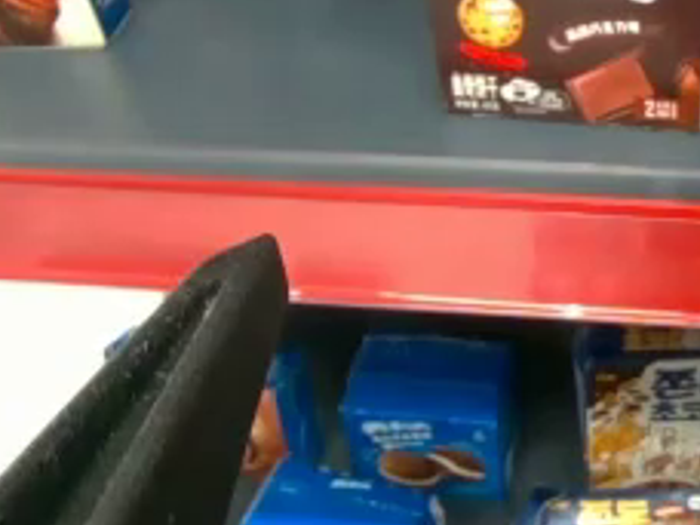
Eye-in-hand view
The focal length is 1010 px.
Depth to the point at 244,280, please. I need it in millimetres. Tell me briefly. 123 mm.
Depth to the point at 465,158, please. I need it in millimetres. Tell me briefly. 329 mm.
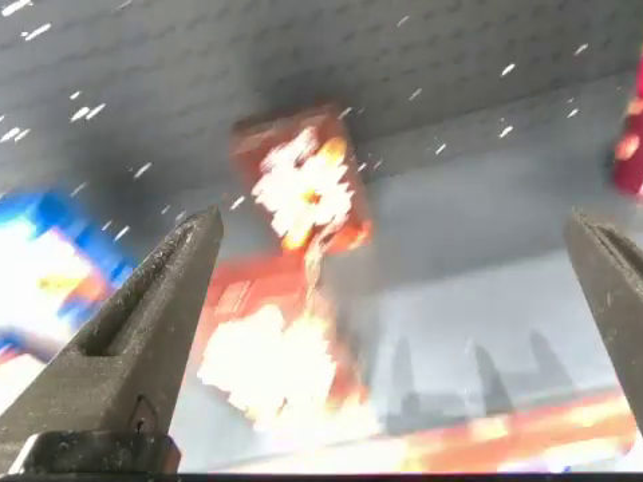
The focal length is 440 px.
Depth to the point at 14,47, please. I need it in millimetres. Tell me briefly. 410 mm.
Depth to the point at 196,52, please. I need it in millimetres. Tell me briefly. 415 mm.
